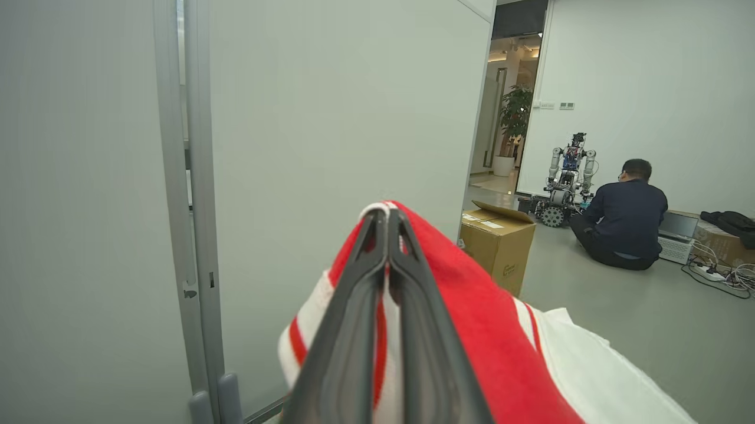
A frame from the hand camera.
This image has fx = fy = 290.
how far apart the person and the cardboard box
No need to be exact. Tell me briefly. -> About 4 ft.
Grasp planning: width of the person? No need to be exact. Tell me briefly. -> About 2 ft across.
